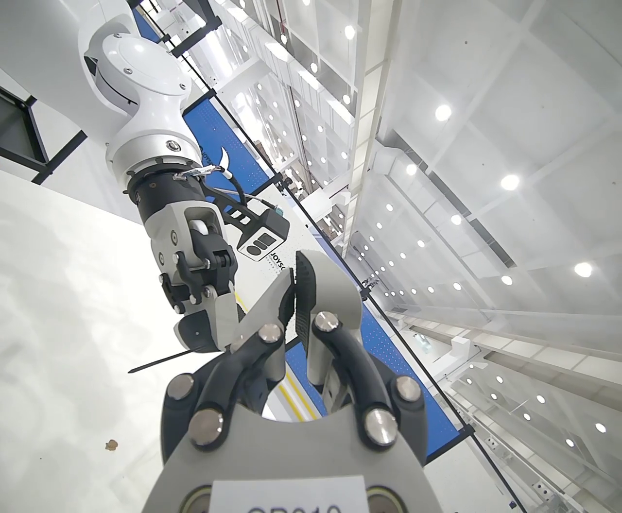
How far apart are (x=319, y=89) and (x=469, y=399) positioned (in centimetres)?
747.7

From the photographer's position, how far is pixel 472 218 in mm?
4456

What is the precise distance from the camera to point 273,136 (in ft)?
20.389

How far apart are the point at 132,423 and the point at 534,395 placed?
6.280m

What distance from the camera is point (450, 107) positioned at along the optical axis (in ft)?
11.549

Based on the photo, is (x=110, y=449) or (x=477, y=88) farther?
(x=477, y=88)

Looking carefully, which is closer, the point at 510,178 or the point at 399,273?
the point at 510,178

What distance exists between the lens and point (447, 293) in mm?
6378

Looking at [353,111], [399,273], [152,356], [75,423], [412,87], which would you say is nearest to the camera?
[75,423]

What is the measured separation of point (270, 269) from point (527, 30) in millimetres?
3585

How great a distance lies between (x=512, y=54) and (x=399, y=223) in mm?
4077

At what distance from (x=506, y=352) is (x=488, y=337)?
0.735 metres

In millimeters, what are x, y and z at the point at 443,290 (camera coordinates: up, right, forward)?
(-1063, 3772, 6440)

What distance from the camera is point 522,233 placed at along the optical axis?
146.70 inches

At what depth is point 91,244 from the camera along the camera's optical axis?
0.400m

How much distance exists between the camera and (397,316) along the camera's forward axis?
7.711 metres

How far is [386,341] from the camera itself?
184.6 cm

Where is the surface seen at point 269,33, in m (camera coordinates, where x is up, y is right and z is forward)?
(4.478, -0.719, 4.697)

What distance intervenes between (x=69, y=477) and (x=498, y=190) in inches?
194.64

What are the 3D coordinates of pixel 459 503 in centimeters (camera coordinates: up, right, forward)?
(-184.6, 114.1, 161.3)

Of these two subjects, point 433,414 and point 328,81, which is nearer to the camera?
point 433,414

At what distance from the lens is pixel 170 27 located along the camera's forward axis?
3393 millimetres

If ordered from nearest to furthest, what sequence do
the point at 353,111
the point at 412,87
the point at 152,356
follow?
the point at 152,356
the point at 412,87
the point at 353,111
